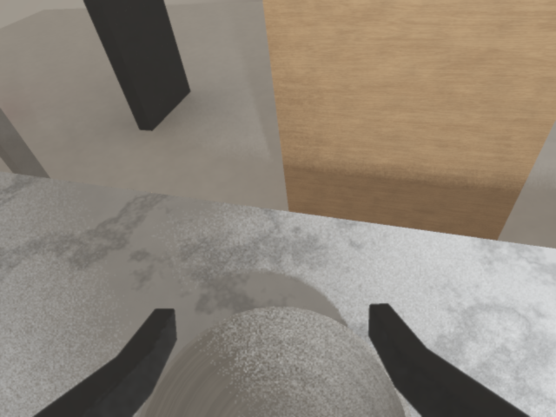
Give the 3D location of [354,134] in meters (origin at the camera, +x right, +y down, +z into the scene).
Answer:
(0.242, -0.233, 1.116)

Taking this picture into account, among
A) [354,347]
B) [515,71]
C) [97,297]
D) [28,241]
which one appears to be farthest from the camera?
[515,71]

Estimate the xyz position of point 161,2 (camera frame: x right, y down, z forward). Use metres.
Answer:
(-0.679, -1.198, 2.063)

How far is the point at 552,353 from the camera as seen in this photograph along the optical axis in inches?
9.80

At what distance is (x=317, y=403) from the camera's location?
23.8 cm

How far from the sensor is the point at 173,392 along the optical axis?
226 millimetres

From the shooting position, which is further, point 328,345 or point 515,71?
point 515,71

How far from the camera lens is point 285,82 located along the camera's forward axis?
1065 mm

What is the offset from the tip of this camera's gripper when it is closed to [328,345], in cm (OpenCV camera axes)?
(3.7, 4.9, 10.6)

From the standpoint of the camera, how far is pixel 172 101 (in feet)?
7.510

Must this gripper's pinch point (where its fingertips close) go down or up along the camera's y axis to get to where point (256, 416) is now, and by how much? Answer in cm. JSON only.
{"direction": "down", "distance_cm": 9.5}

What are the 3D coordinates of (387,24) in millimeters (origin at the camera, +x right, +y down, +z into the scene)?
(269, -453, 876)

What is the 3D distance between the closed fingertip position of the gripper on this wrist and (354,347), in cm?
11.5

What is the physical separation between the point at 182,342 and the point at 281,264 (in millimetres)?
108

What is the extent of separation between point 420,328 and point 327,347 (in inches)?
3.18

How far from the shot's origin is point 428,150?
108.0 cm

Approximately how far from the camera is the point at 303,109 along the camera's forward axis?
111.0 centimetres

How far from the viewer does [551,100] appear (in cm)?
88.4

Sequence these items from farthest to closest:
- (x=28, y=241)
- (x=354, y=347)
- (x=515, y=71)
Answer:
(x=515, y=71), (x=28, y=241), (x=354, y=347)

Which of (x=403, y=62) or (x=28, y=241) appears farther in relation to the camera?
(x=403, y=62)

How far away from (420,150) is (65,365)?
1.052 metres

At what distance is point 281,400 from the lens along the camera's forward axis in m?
0.242

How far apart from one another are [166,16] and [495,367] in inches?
94.66

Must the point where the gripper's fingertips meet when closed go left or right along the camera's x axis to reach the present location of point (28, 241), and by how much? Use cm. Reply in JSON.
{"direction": "left", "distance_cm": 27.2}

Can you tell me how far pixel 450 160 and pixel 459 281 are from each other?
89.2cm

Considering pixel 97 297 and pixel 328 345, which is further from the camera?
pixel 97 297

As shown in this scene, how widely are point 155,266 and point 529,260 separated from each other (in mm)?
337
